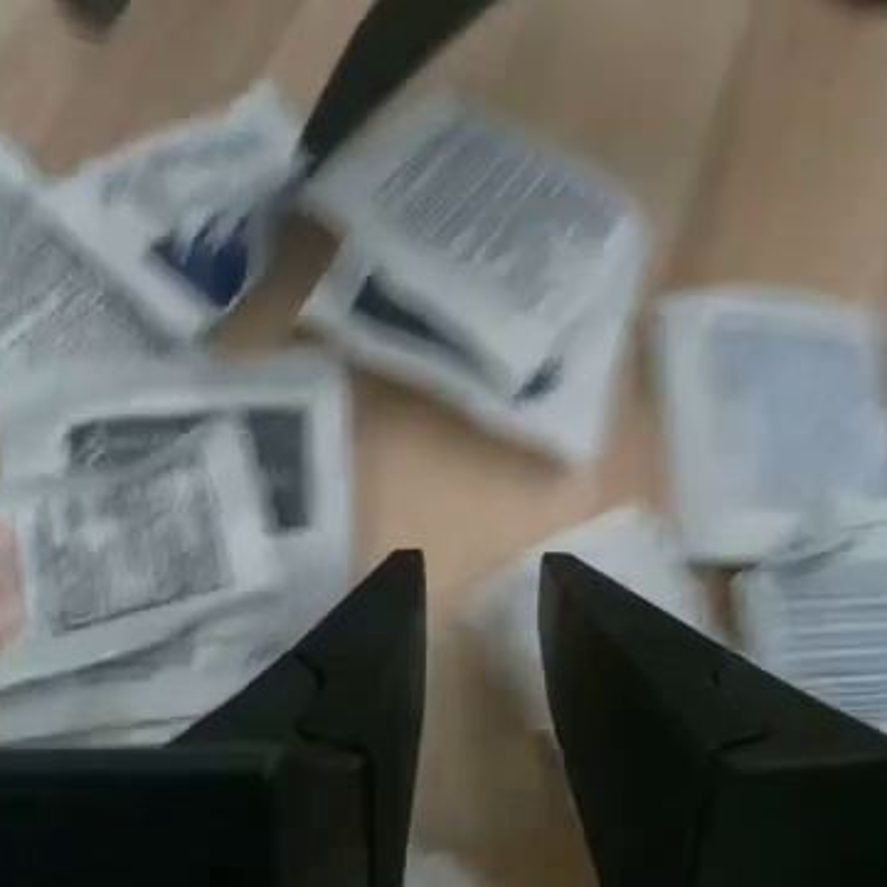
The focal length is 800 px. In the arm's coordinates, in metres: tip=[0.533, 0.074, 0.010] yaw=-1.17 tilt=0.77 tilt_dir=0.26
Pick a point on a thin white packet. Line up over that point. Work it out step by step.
Thin white packet: pixel (777, 383)
Going straight down, the gripper lands at: (462, 603)
Offset right in the picture ≈ 0.057 m
Offset up in the picture ≈ 0.040 m
Picture right, in the arm's axes = (cos(yaw), sin(yaw)) = (cos(-1.17), sin(-1.17)) = (0.390, -0.921)
Picture up, in the arm's axes = (-sin(yaw), cos(yaw)) = (0.921, 0.390)
Move = offset right × picture right + offset up × picture up = 0.057 × (0.390, -0.921) + 0.040 × (0.921, 0.390) = (0.059, -0.037) m
Target = tip + move = (0.533, 0.074) + (0.059, -0.037) = (0.592, 0.037) m
Distance to move = √(0.059² + (-0.037)²) = 0.070 m
Lined up to begin with (within 0.02 m)? 0.070 ≥ 0.02, so no
